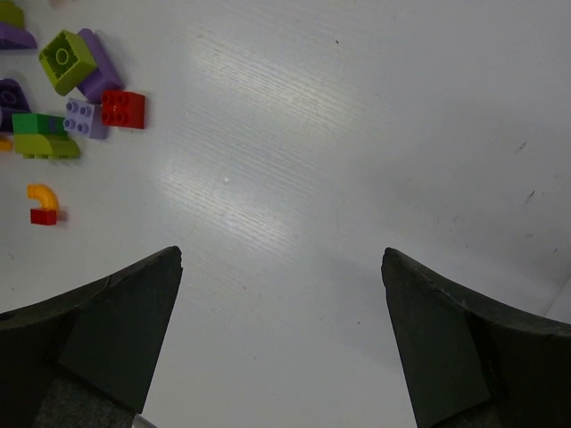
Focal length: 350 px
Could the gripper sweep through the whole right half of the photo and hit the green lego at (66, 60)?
no
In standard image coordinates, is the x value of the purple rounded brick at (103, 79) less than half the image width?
yes
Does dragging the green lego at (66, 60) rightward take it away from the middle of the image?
no
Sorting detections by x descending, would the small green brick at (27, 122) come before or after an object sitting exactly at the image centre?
after
